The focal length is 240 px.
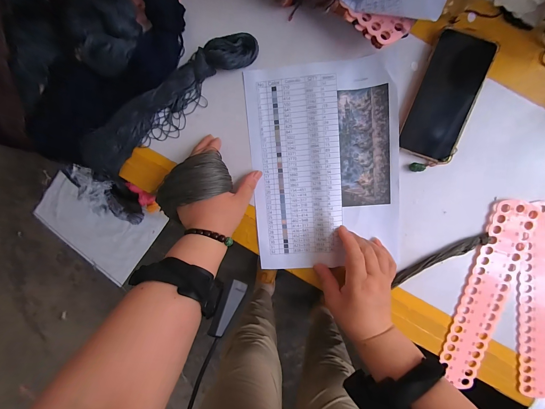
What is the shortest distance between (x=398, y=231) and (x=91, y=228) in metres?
1.246

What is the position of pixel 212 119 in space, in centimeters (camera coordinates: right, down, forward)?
(-9.1, -12.9, 36.9)

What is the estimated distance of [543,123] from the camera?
0.328 meters

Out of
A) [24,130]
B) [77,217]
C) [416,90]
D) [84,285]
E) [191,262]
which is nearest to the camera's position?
[191,262]

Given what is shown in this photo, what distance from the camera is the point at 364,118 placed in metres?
0.345

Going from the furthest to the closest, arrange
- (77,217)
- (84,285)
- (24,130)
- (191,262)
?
(84,285), (77,217), (24,130), (191,262)

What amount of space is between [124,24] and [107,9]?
0.028m

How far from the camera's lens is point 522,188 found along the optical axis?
337 millimetres

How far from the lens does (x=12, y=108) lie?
1.191 ft

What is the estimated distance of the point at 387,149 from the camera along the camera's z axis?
0.342 meters

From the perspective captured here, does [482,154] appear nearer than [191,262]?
No

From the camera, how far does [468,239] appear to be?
345mm

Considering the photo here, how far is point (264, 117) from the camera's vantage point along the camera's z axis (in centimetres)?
35.4

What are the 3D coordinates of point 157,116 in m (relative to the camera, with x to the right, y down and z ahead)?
(-0.173, -0.132, 0.364)

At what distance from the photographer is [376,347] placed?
0.975ft

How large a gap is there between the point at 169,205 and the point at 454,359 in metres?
0.482

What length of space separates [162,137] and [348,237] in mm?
309

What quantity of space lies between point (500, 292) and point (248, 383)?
0.486 m

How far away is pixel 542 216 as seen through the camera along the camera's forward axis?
33.6 cm

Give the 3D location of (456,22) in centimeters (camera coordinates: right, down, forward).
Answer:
(24.6, -24.3, 32.4)

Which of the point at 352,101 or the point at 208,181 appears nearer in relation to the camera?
the point at 208,181

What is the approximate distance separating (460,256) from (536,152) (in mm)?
174

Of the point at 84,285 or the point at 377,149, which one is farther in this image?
the point at 84,285
